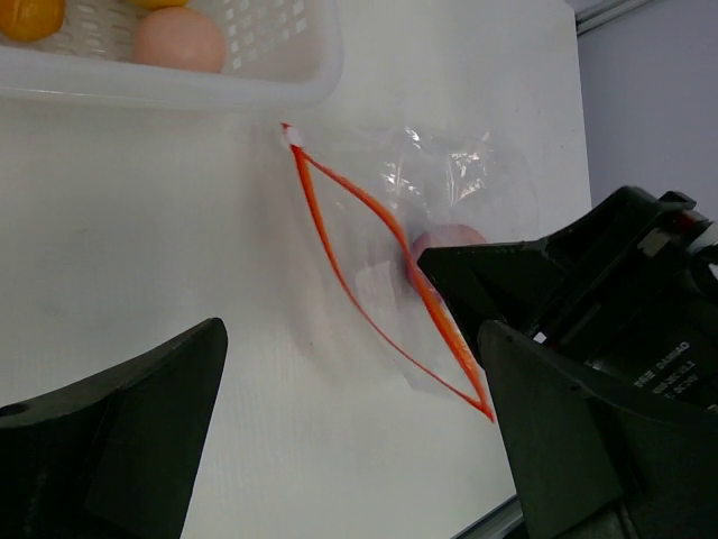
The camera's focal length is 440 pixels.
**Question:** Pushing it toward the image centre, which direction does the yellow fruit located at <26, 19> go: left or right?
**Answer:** right

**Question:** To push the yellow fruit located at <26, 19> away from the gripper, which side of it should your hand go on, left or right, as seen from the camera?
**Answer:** right

